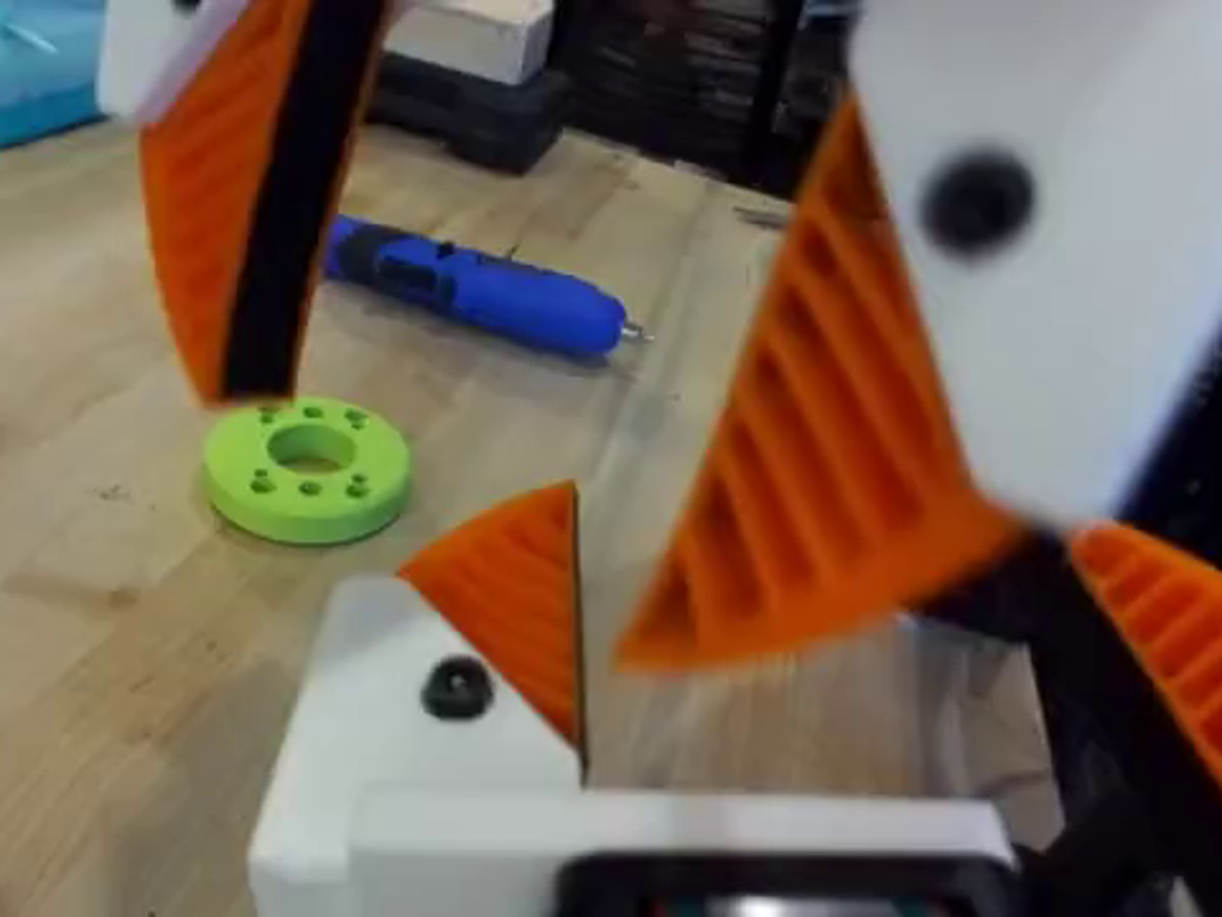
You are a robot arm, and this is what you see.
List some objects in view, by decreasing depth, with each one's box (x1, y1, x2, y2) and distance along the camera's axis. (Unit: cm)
blue electric screwdriver: [323, 214, 649, 357], 55.7 cm
lime green ring: [204, 397, 410, 545], 42.9 cm

